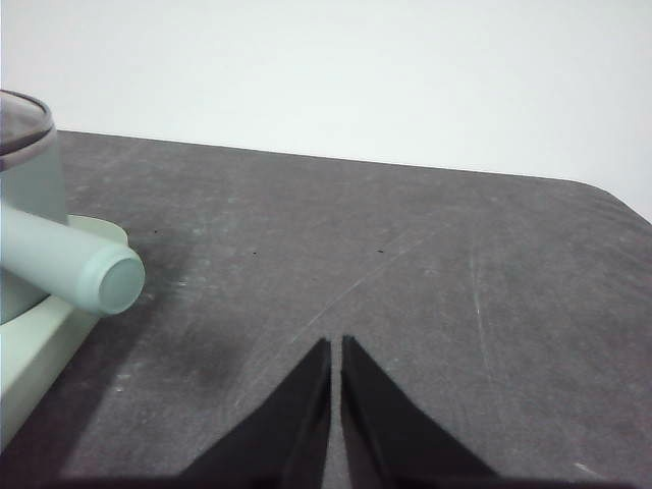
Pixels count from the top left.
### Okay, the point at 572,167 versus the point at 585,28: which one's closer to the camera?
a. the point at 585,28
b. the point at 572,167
a

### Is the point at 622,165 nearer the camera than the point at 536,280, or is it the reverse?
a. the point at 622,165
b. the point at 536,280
b

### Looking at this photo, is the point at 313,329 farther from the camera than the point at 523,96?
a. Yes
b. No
b

